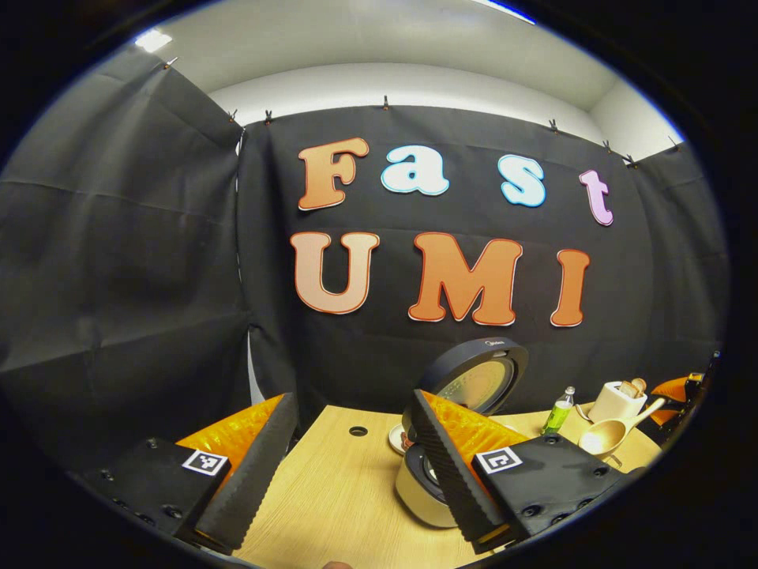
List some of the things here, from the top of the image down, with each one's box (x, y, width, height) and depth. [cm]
- orange letter: [298, 138, 71, 73], 84.7 cm
- blue letter: [381, 145, 68, 50], 75.6 cm
- blue letter: [497, 155, 49, 52], 65.9 cm
- orange letter: [408, 232, 114, 94], 74.3 cm
- orange letter: [290, 232, 89, 83], 88.2 cm

